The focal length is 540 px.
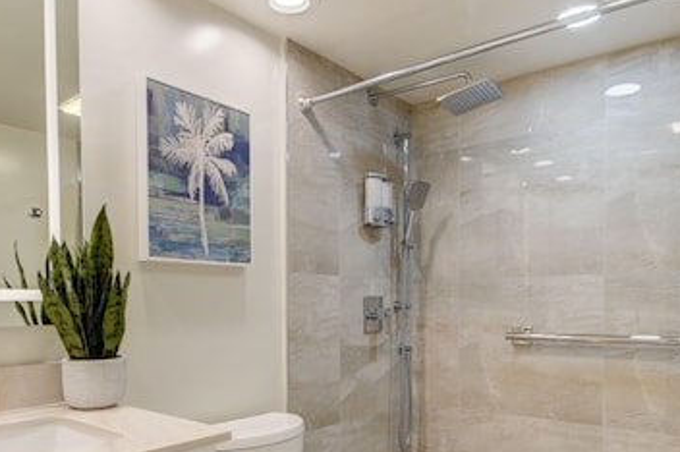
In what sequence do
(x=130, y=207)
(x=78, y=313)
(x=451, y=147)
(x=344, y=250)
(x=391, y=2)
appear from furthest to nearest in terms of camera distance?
(x=451, y=147), (x=344, y=250), (x=391, y=2), (x=130, y=207), (x=78, y=313)

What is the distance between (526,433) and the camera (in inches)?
94.0

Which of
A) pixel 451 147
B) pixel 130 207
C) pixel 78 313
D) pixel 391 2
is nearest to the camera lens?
pixel 78 313

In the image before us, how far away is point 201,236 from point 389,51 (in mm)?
1175

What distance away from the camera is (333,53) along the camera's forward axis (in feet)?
7.71

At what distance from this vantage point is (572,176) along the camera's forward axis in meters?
2.43

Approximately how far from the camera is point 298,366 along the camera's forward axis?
2.05m

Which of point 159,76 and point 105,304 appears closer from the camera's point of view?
point 105,304

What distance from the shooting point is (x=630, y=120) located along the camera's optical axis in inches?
91.8

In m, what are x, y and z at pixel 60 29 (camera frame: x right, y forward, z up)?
(-0.77, 1.51, 0.53)

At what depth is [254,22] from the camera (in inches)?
81.3

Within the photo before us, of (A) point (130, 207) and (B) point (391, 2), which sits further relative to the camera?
(B) point (391, 2)

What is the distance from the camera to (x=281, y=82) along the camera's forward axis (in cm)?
215

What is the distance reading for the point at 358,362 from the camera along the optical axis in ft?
7.75

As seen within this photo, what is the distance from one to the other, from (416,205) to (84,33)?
166 cm

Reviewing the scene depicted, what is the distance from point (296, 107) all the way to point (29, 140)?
103 centimetres

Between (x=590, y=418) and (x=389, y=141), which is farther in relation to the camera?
(x=389, y=141)

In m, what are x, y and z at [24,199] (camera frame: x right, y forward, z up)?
(-0.82, 1.38, 0.06)

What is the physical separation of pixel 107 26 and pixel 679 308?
2259mm

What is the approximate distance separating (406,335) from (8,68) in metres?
2.00

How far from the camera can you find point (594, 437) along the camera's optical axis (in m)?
2.24

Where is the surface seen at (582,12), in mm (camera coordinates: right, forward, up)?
(675, 1617, 588)

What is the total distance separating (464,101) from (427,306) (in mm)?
1098
